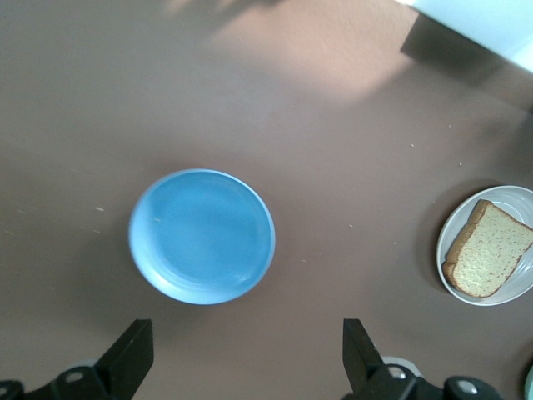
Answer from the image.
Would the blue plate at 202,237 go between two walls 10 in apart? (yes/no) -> yes
